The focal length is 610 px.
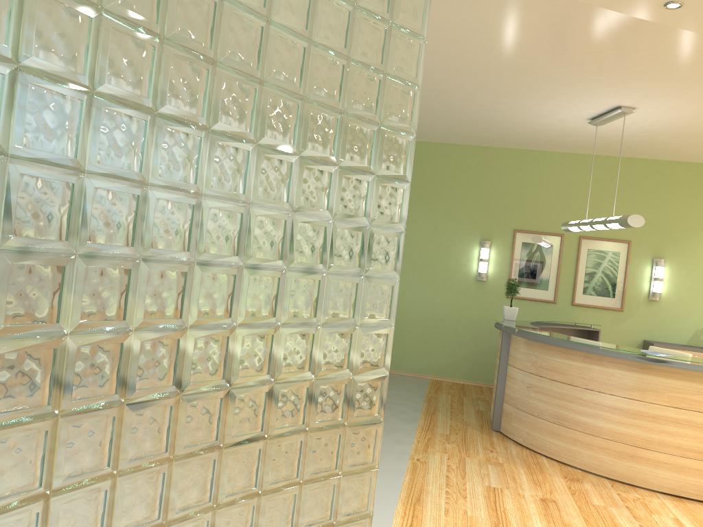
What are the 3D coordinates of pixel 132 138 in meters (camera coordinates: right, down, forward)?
(-0.58, -0.33, 1.60)

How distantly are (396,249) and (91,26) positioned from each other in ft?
4.67

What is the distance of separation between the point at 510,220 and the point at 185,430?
762 centimetres

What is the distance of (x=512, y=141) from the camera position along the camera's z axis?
837 centimetres

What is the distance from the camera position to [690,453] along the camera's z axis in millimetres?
4976

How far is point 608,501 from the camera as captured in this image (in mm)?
4728

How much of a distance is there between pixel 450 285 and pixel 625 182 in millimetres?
2837

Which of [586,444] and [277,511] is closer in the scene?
[277,511]

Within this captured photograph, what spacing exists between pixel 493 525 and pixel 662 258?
5.87m

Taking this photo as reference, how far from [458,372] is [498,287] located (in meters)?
1.37

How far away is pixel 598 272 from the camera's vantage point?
8.63 meters

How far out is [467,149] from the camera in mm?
8959

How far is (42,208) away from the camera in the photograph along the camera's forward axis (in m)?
1.40

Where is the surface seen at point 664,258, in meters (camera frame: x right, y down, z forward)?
(4.35, -0.07, 8.48)

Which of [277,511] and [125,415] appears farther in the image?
[277,511]

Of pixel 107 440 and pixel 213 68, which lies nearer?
pixel 107 440

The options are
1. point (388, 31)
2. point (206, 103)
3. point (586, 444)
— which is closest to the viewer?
point (206, 103)

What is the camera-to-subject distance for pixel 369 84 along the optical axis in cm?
234

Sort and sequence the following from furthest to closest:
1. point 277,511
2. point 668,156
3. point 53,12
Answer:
point 668,156, point 277,511, point 53,12

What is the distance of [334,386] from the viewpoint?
2355 mm

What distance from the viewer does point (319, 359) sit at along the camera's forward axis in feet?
7.49

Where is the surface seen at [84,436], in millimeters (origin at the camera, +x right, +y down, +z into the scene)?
(-688, 447, 1570)

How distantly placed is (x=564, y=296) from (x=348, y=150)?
23.5 ft
